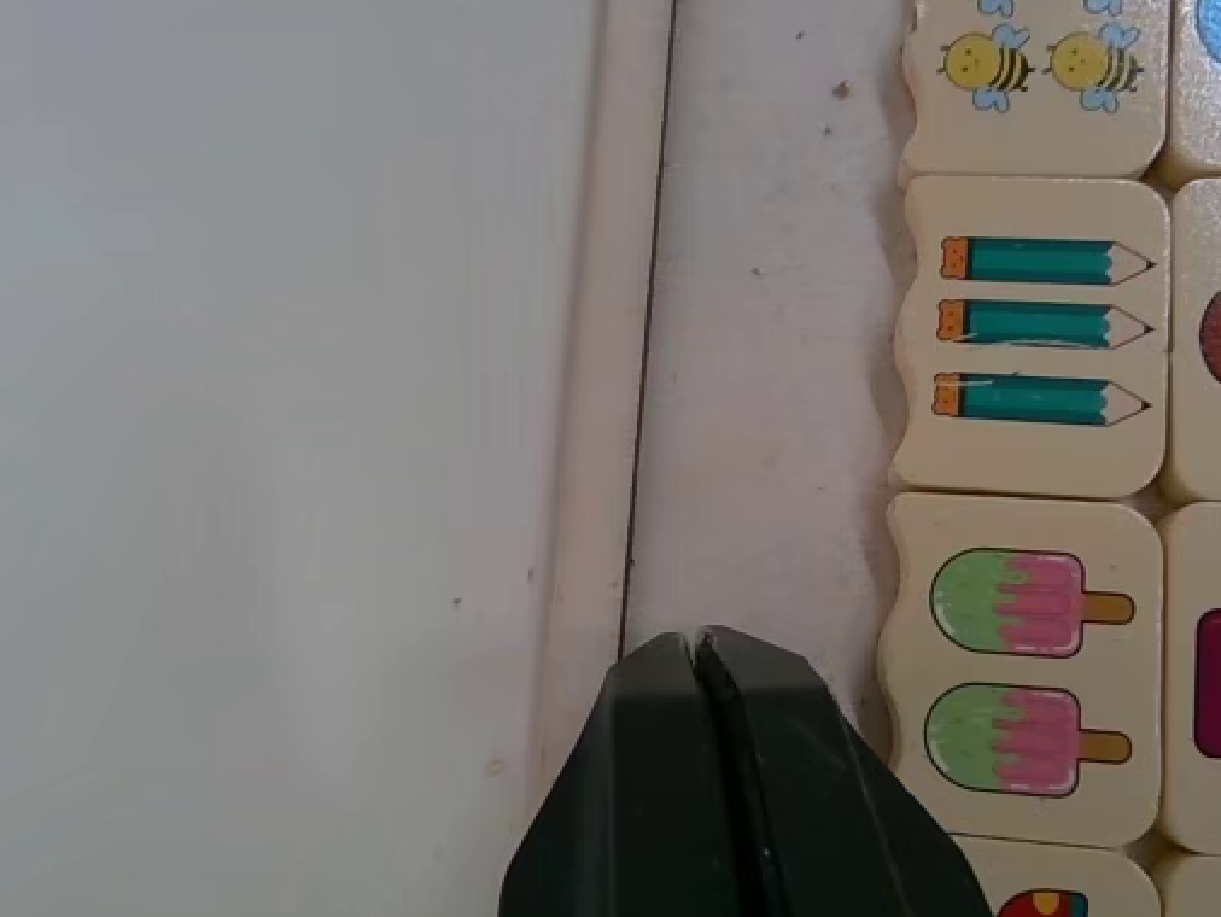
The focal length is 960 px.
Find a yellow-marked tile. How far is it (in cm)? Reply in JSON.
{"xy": [1031, 334], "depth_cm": 10.1}
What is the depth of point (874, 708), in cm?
10.1
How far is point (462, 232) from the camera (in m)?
0.117
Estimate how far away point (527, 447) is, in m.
0.111
